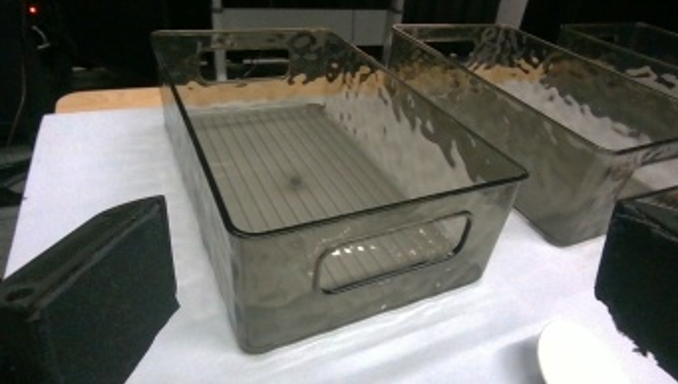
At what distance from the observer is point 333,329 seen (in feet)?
0.72

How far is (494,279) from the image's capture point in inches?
10.35

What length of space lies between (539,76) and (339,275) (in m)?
0.34

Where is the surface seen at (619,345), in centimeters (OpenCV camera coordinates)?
(15.3, 8.4, 23.1)

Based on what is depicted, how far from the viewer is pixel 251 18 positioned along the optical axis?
1.62m

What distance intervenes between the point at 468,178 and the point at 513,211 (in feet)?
0.28

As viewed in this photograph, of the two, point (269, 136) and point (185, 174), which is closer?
point (185, 174)

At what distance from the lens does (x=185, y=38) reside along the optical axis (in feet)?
1.16

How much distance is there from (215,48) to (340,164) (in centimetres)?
14.6

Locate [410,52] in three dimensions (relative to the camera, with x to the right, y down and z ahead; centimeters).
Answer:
(6.8, -13.2, 41.0)

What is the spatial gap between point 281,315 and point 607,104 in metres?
0.37

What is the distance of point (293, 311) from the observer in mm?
198

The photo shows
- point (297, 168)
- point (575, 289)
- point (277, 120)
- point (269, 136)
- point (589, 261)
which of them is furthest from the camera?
point (277, 120)

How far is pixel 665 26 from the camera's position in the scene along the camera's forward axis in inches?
48.15

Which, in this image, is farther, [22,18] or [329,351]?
[22,18]

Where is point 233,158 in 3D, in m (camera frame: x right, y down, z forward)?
(-0.084, -0.027, 0.344)

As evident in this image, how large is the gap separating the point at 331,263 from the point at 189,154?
4.01 inches

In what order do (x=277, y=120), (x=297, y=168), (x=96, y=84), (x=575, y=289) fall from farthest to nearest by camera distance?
1. (x=96, y=84)
2. (x=277, y=120)
3. (x=297, y=168)
4. (x=575, y=289)

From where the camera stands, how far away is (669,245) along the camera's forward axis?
67mm

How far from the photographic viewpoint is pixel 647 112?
1.201 ft

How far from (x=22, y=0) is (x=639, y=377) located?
147.1cm

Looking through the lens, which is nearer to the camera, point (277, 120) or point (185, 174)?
point (185, 174)

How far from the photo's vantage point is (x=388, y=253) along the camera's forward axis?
10.63 inches
